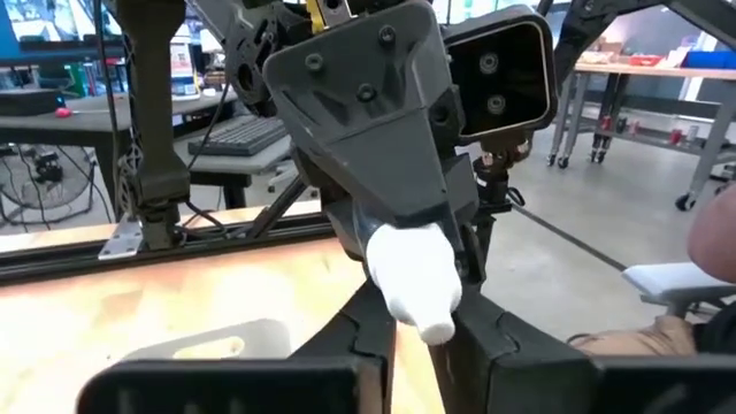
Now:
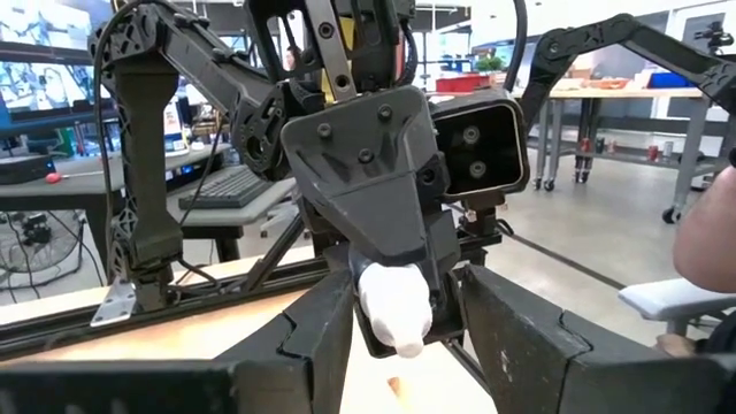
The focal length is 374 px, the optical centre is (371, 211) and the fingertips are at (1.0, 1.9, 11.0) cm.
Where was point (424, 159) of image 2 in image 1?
[437, 93]
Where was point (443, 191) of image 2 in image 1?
[457, 132]
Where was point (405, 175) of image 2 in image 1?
[416, 112]
